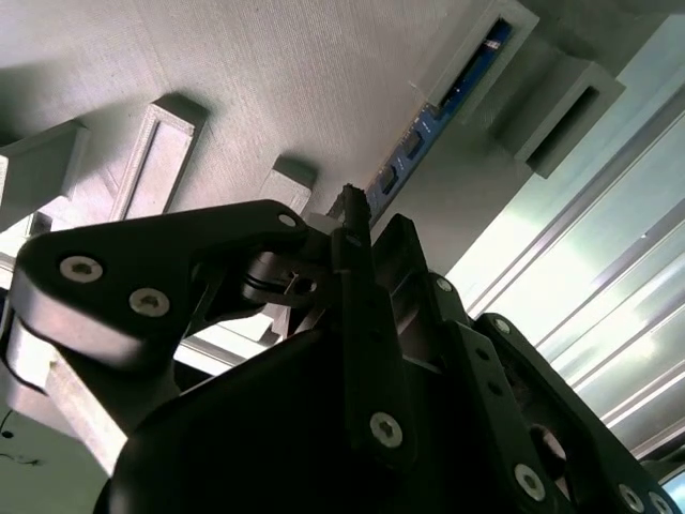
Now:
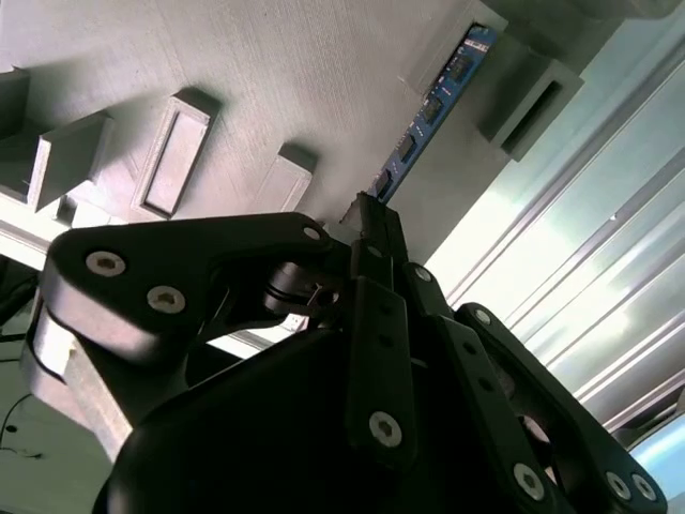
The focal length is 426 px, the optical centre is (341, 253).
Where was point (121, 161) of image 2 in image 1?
[97, 175]
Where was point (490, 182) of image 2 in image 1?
[510, 199]
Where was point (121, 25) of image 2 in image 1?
[93, 22]
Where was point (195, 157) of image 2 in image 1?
[179, 172]
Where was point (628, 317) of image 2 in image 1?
[656, 343]
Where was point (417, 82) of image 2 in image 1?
[432, 88]
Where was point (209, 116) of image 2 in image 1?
[193, 125]
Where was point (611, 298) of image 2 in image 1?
[638, 323]
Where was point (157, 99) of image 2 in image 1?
[136, 106]
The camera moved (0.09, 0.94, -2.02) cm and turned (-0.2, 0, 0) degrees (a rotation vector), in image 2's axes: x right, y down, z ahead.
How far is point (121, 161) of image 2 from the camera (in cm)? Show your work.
In image 1: (97, 175)
Lens distortion: small
With the camera's turn undone = (97, 175) rotated by (0.2, 0, 0) degrees = (97, 173)
Parallax in x = 97 - 121 = -24 px
Pixels from centre = 97 - 341 = -244 px
Depth = (focal length × move right - pixels from centre × move ahead) / parallax = (426 × 0.09 - (-244) × (-2.02)) / (-24) = (38.34 - 492.88) / (-24) = -454.54 / (-24) = 18.9 cm
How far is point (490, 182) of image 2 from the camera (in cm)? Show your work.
In image 1: (510, 199)
Lens distortion: small
With the camera's turn undone = (510, 199) rotated by (0.2, 0, 0) degrees = (510, 197)
Parallax in x = 510 - 490 = 20 px
Pixels from centre = 510 - 341 = 169 px
Depth = (focal length × move right - pixels from centre × move ahead) / parallax = (426 × 0.09 - 169 × (-2.02)) / 20 = (38.34 - (-341.38)) / 20 = 379.72 / 20 = 19.0 cm
